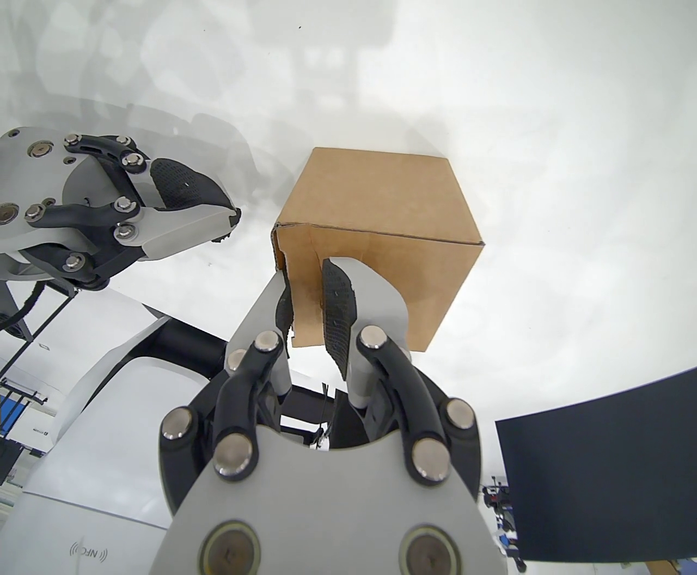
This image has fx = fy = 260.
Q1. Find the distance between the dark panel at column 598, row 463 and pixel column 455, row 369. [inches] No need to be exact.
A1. 29 inches

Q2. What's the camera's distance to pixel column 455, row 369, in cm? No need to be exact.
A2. 32 centimetres

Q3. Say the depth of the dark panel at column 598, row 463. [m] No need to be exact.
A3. 0.62 metres

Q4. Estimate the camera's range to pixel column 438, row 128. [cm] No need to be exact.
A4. 14 centimetres

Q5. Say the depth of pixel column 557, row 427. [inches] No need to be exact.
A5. 29 inches

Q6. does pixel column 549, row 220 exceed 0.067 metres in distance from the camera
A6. yes

